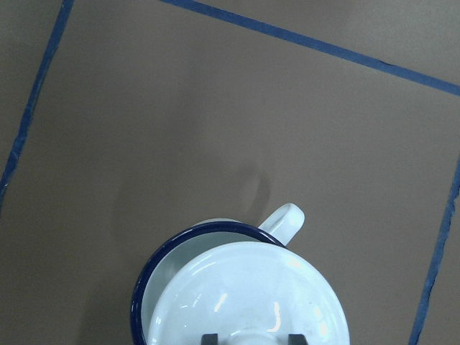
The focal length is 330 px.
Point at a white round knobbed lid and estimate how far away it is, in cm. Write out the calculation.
Position in the image: (282, 291)
Edge pixels: (162, 293), (334, 293)
Apparent span = 334 − 162 = 172 px
Actual span ≈ 9.2 cm
Distance from the camera = focal length × actual span ÷ apparent span = 330 × 9.2 ÷ 172 = 17.7 cm
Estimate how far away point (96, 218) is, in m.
0.303
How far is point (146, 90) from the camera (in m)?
0.309
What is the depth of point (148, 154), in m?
0.307
